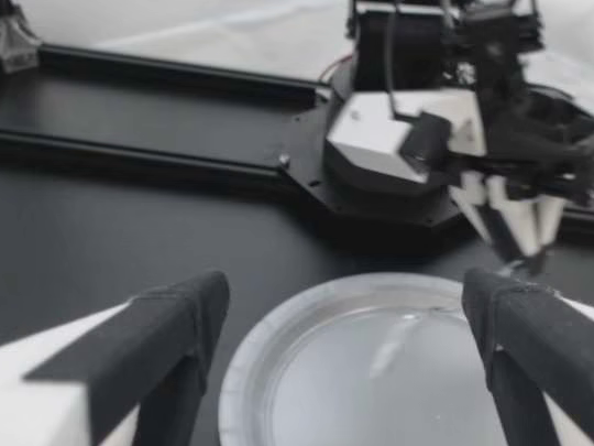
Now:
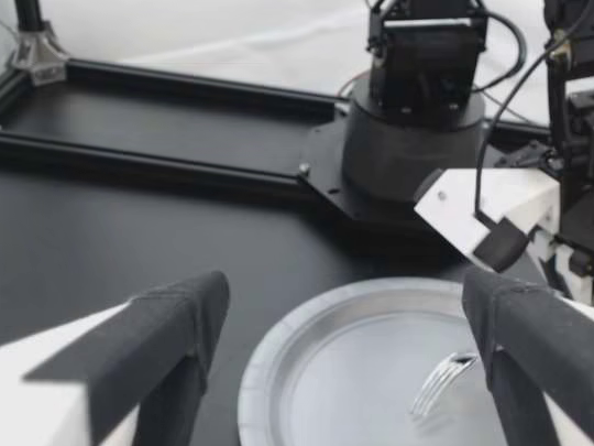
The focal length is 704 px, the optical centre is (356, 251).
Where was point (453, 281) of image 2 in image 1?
[437, 275]
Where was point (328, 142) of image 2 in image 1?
[308, 131]
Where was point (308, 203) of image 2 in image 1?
[289, 195]
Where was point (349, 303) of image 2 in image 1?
[331, 301]
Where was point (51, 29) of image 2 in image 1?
[21, 13]
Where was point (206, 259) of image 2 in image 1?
[185, 256]
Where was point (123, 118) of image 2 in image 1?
[99, 107]
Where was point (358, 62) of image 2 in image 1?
[340, 45]
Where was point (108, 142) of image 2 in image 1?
[83, 133]
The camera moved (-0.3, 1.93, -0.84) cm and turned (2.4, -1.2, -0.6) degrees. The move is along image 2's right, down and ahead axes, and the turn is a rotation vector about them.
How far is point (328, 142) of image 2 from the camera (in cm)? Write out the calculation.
Match in image 1: (308, 131)
Lens distortion: small
With the camera's turn undone = (308, 131) rotated by (-2.4, 1.2, 0.6) degrees = (324, 161)
Disparity in y = 161 - 142 = 19 px
Pixels from centre = 161 - 251 = -90 px
Depth = (focal length · move down - pixels from centre · move ahead) / disparity = (704 · 1.93 - (-90) · (-0.84)) / 19 = (1358.72 - 75.6) / 19 = 1283.12 / 19 = 67.5 cm
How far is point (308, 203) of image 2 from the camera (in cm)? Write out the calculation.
Match in image 1: (289, 195)
Lens distortion: small
With the camera's turn undone = (289, 195) rotated by (-2.4, 1.2, 0.6) degrees = (304, 224)
Disparity in y = 224 - 203 = 21 px
Pixels from centre = 224 - 251 = -27 px
Depth = (focal length · move down - pixels from centre · move ahead) / disparity = (704 · 1.93 - (-27) · (-0.84)) / 21 = (1358.72 - 22.68) / 21 = 1336.04 / 21 = 63.6 cm
